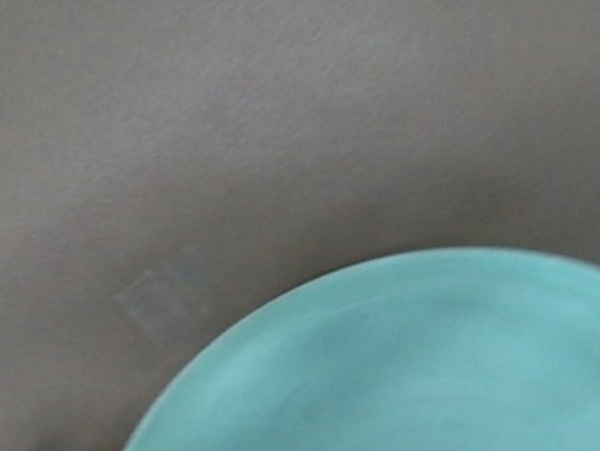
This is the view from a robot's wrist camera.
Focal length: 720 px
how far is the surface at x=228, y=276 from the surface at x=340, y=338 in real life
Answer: about 0.033 metres
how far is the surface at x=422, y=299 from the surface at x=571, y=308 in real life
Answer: about 0.037 metres
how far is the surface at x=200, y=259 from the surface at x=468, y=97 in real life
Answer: about 0.080 metres
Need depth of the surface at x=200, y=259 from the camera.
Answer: about 0.186 metres
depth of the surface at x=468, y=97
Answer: about 0.189 metres
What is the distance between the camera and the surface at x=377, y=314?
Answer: about 0.183 metres
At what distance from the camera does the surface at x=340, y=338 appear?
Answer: about 0.183 metres
